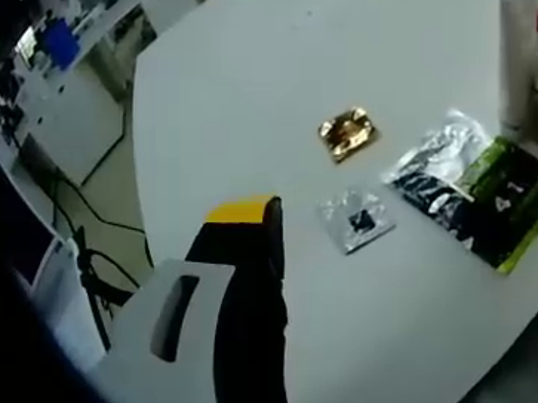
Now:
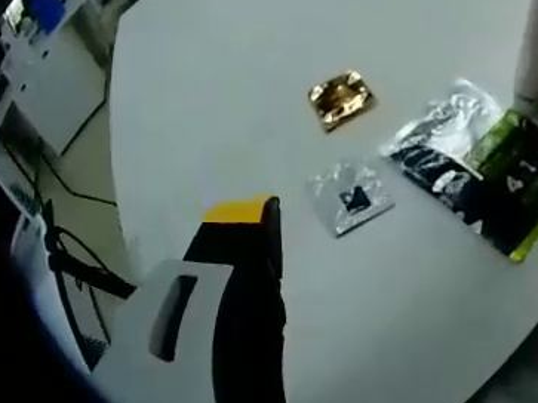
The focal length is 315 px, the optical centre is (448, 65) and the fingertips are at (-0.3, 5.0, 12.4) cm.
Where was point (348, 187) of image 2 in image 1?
[355, 211]
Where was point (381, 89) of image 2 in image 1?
[383, 123]
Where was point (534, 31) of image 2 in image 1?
[506, 66]
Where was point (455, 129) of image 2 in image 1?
[449, 157]
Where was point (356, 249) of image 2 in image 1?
[363, 265]
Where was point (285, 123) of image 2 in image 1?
[296, 156]
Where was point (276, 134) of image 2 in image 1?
[290, 166]
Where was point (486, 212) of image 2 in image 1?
[477, 230]
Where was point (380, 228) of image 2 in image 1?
[384, 247]
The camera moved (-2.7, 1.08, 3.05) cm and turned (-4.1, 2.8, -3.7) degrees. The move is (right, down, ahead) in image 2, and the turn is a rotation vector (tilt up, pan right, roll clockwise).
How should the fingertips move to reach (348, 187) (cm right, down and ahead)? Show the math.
In image 1: (355, 211)
Lens distortion: too large to triangulate
Depth ≈ 25.2 cm
Right of the camera ≈ -8.8 cm
Down from the camera ≈ 10.8 cm
From the fingertips = (right, down, depth) − fingertips = (-8.8, 10.8, 25.2) − (-0.3, 5.0, 12.4) = (-8.5, 5.8, 12.8) cm
Would closing now pinch that exact spot? no
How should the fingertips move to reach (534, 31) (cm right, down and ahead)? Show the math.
In image 1: (506, 66)
Lens distortion: small
Corrected for the turn = (506, 66) rotated by (4.1, -2.8, 3.7) degrees = (491, 47)
Parallax in x = 491 − 534 = -43 px
Pixels from centre = 491 − 448 = 43 px
Depth = (focal length × move right − pixels from centre × move ahead) ÷ parallax = (315 × (-2.7) − 43 × 3.05) ÷ (-43) = (-850.5 − 131.15) ÷ (-43) = -981.65 ÷ (-43) = 22.8 cm
Right of the camera ≈ 6.4 cm
Down from the camera ≈ -2.5 cm
From the fingertips = (right, down, depth) − fingertips = (6.4, -2.5, 22.8) − (-0.3, 5.0, 12.4) = (6.7, -7.5, 10.4) cm
Would closing now pinch that exact spot? no
